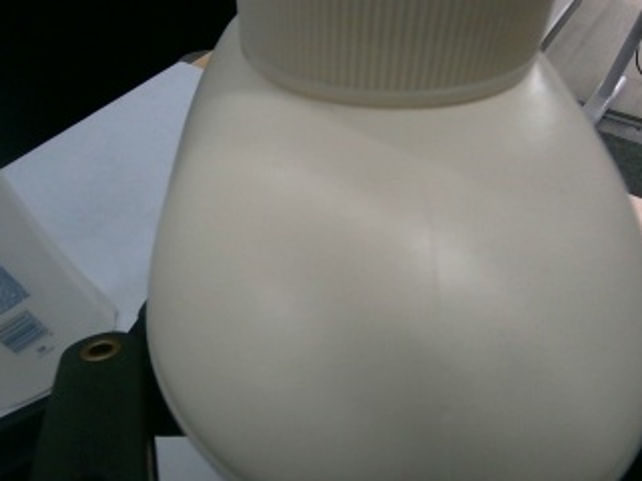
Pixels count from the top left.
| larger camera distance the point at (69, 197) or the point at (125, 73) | the point at (125, 73) |
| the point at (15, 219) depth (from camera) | 0.225 meters |
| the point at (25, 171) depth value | 0.446 meters |
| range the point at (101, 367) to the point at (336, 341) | 0.043 meters |
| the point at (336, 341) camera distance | 0.058 meters |
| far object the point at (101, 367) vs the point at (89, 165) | the point at (89, 165) |
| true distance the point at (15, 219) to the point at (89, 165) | 0.247 meters |
